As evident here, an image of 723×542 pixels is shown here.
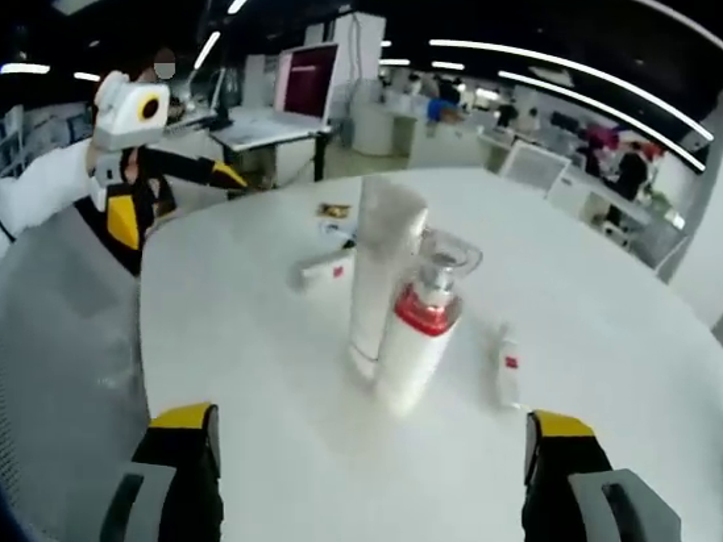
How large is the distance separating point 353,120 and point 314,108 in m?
3.481

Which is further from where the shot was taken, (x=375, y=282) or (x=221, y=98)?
(x=221, y=98)

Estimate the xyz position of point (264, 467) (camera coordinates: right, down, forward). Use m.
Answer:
(-0.083, 0.160, 0.177)

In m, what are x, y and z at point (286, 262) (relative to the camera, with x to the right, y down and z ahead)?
(-0.111, -0.013, 0.402)

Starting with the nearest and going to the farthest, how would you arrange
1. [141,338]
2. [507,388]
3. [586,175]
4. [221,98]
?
[507,388]
[141,338]
[221,98]
[586,175]

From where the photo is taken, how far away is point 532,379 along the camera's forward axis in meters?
0.263

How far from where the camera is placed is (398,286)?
0.184 metres

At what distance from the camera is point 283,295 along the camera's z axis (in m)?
0.345

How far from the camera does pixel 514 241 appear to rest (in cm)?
53.5

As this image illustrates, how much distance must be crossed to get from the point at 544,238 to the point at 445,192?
0.954ft

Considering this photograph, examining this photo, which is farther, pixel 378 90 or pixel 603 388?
pixel 378 90

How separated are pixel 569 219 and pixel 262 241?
3.064ft

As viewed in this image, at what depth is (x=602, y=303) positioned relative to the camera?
1.288ft

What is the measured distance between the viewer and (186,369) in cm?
24.1

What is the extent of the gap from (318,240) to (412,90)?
167.78 inches

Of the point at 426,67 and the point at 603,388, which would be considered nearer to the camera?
the point at 603,388

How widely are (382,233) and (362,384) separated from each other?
154 mm

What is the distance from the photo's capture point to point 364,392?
24.8cm

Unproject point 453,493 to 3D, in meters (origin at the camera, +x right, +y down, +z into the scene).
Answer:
(0.074, 0.185, 0.167)

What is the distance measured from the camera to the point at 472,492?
0.545 feet

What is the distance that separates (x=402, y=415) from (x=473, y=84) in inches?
198.61

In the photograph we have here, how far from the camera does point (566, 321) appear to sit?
346 mm

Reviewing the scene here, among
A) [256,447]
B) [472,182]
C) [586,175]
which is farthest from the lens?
[586,175]
